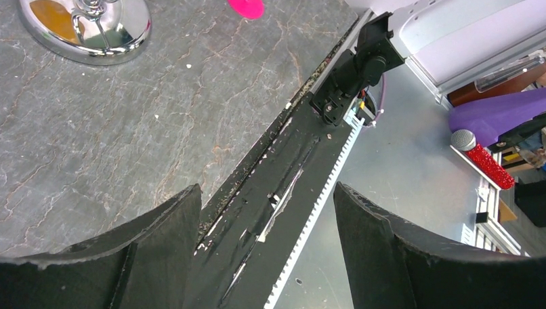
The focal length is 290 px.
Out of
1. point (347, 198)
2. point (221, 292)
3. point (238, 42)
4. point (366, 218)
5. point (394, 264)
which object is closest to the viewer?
point (394, 264)

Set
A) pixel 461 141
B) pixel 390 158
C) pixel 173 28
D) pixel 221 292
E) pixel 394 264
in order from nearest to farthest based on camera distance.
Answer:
pixel 394 264 → pixel 221 292 → pixel 173 28 → pixel 390 158 → pixel 461 141

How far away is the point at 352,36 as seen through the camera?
67.4 cm

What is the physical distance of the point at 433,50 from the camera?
0.746 meters

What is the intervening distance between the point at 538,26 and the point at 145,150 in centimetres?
83.2

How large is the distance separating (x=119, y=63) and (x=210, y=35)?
15.2cm

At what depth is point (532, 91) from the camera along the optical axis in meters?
0.652

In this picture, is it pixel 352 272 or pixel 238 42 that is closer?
pixel 352 272

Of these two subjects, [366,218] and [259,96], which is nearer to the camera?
[366,218]

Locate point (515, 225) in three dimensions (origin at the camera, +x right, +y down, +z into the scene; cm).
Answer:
(208.9, 61.5, 250.0)

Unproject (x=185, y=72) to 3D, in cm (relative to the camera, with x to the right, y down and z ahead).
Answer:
(-12.7, -11.9, 42.6)

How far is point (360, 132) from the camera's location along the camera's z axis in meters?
0.577

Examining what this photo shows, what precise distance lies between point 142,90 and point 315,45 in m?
0.361

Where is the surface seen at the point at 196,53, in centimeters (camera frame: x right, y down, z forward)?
(-11.7, -15.3, 44.6)

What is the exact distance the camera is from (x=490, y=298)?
4.9cm

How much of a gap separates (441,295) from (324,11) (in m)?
0.694

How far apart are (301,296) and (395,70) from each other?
578mm

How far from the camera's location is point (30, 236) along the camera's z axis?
283 mm

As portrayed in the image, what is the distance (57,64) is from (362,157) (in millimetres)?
488

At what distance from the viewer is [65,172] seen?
1.029 feet

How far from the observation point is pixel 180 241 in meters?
0.114

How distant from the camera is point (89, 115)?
34.3 centimetres

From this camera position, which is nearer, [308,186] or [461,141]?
[308,186]
